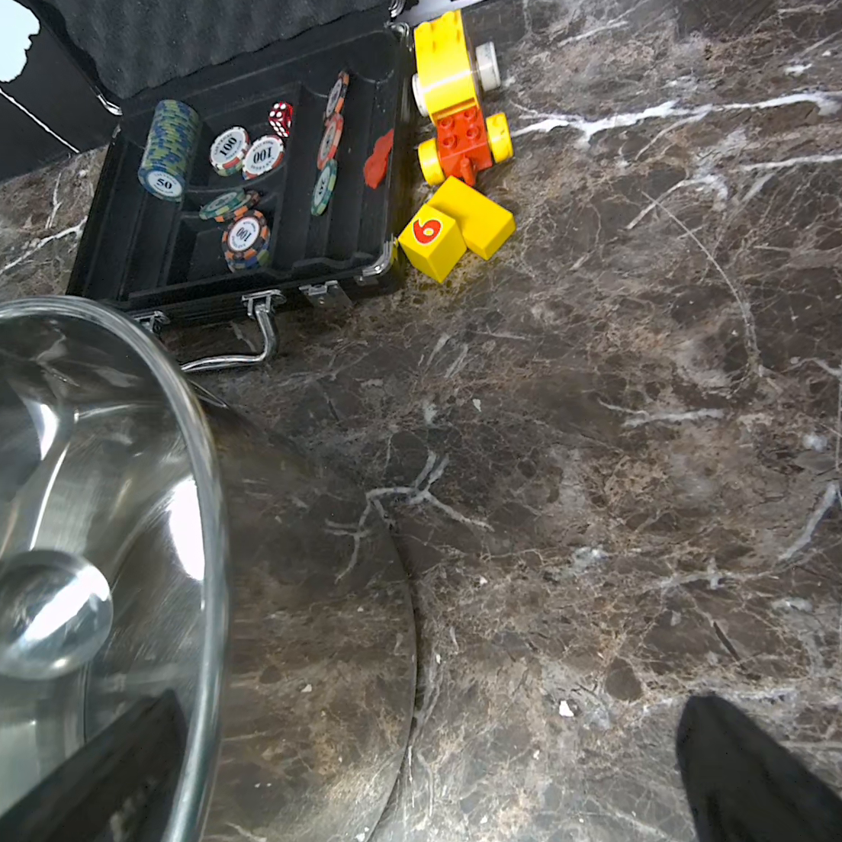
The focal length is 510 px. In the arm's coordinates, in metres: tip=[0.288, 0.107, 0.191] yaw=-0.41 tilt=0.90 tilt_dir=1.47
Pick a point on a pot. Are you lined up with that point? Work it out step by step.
Pot: at (36, 435)
Spot straight below the gripper: (556, 671)
Error right in the image ≈ -0.240 m
Error up in the image ≈ 0.103 m
Image right, in the arm's axes = (cos(yaw), sin(yaw)) = (cos(-0.41), sin(-0.41)) = (0.917, -0.399)
Image up, in the arm's axes = (-sin(yaw), cos(yaw)) = (0.399, 0.917)
Move = error right × image right + error up × image up = -0.240 × (0.917, -0.399) + 0.103 × (0.399, 0.917) = (-0.179, 0.190) m
Goal = tip + move = (0.288, 0.107) + (-0.179, 0.190) = (0.109, 0.297) m
Length of the move = √((-0.179)² + 0.190²) = 0.261 m
Lined up (within 0.02 m)? 0.261 ≥ 0.02, so no
